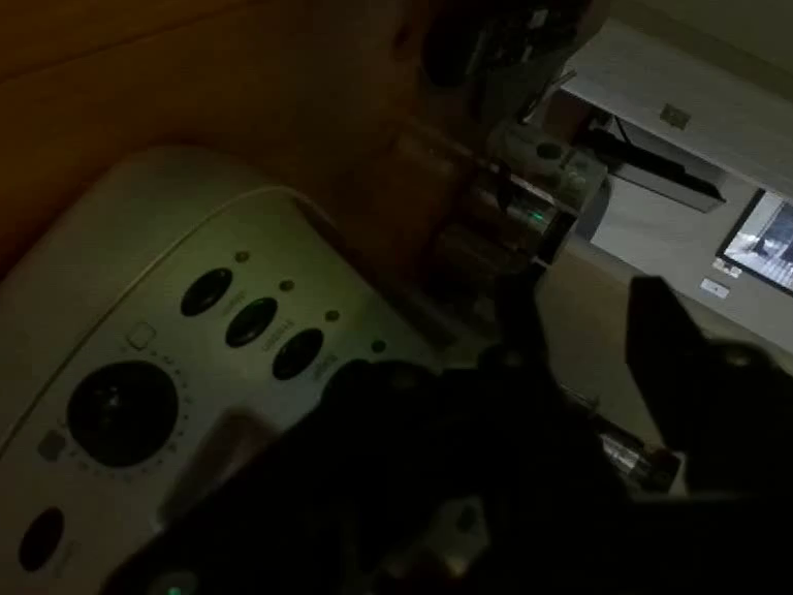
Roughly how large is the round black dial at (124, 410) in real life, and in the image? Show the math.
Physical size ~ 2.6 cm
Edges: (89, 375), (160, 447)
Size in the image = sqrt((160 - 89)**2 + (447 - 375)**2) = 101 px
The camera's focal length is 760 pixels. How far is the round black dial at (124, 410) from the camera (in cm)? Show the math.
Distance = focal length * physical size / size in the image = 760 * 2.6 / 101 = 19.6 cm
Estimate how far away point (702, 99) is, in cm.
160.6
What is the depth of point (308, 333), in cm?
20.5
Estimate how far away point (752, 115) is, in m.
1.57
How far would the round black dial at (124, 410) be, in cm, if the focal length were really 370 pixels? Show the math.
Distance = focal length * physical size / size in the image = 370 * 2.6 / 101 = 9.5 cm
